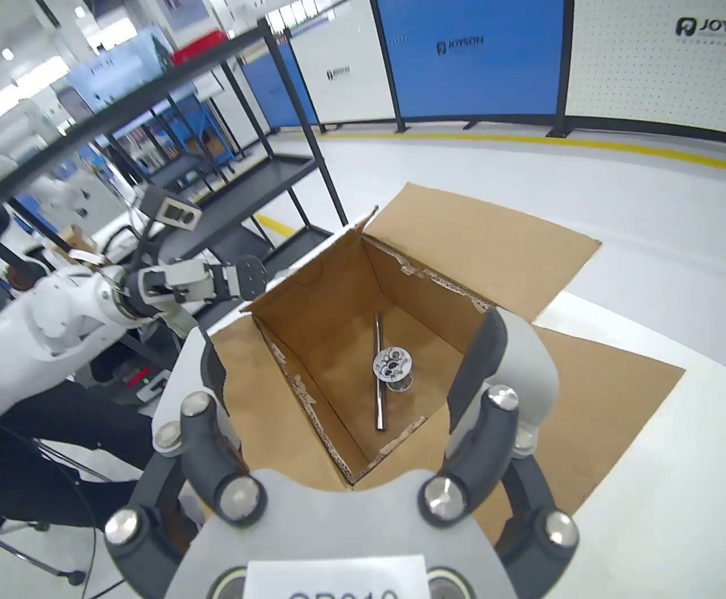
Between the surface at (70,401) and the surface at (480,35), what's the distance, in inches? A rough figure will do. about 111 in
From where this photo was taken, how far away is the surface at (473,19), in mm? about 1708 mm
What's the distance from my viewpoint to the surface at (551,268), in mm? about 290 mm
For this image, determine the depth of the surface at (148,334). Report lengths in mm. about 1081 mm
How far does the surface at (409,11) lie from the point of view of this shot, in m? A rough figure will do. about 1.92 m
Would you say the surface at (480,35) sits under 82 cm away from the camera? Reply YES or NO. NO
